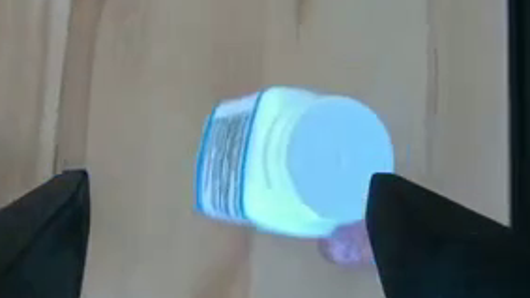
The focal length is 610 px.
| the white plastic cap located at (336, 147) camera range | 197 millimetres |
